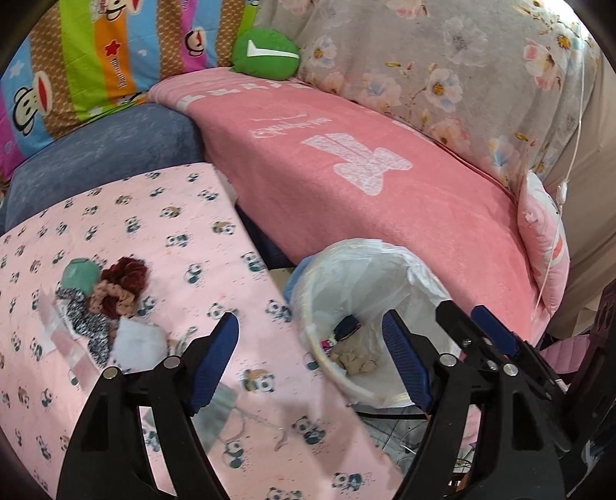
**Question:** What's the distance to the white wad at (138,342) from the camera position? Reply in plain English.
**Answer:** The camera is separated from the white wad at (138,342) by 18.1 cm.

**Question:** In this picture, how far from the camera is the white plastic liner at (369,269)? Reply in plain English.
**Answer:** Judging by eye, the white plastic liner at (369,269) is 41.0 cm from the camera.

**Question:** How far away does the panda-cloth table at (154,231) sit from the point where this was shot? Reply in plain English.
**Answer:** The depth of the panda-cloth table at (154,231) is 31.2 cm.

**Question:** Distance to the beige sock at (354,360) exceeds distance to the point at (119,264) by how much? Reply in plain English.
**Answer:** The difference in camera distance, the beige sock at (354,360) minus the point at (119,264), is 21.2 cm.

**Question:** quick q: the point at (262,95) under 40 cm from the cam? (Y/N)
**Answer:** N

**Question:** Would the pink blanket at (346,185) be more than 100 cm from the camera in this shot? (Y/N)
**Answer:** N

